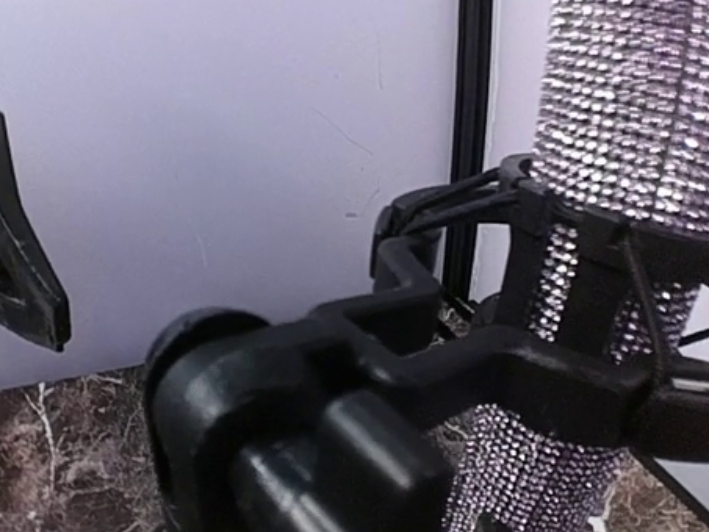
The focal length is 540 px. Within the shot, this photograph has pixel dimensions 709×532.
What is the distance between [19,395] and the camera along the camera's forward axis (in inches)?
18.81

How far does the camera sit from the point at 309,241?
2.053ft

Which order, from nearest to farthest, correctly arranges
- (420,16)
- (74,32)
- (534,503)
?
(534,503) → (74,32) → (420,16)

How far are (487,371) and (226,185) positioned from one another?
51.8cm

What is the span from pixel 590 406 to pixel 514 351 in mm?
14

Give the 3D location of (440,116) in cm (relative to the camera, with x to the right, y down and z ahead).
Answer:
(10.5, -18.1, 62.9)

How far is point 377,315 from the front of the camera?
7.7 cm

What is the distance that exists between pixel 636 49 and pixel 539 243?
35 millimetres

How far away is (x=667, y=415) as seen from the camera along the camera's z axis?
0.226 ft

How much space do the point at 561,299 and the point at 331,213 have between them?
0.545 m

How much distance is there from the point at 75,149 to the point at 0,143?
15.49 inches

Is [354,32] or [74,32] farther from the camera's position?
[354,32]

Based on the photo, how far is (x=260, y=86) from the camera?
0.529m

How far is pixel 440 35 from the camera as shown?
584 mm

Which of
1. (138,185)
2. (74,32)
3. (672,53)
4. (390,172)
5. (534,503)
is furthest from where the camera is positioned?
(390,172)

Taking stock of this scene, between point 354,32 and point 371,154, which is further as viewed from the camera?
point 371,154

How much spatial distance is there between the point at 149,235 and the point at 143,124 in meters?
0.119

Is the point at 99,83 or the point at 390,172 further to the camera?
the point at 390,172

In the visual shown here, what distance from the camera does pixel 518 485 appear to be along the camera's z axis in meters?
0.105

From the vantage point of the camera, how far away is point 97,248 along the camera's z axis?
0.523 m

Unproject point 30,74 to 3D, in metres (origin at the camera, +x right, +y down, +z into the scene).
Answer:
(-0.307, -0.186, 0.426)

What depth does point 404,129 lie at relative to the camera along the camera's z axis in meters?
0.616

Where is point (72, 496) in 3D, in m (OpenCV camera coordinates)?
(-0.230, 0.190, 0.371)
